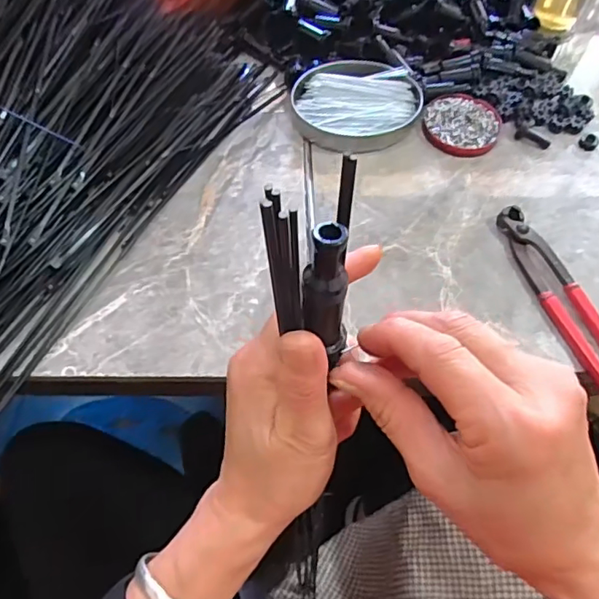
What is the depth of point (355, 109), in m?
0.573
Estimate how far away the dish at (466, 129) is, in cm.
59.2
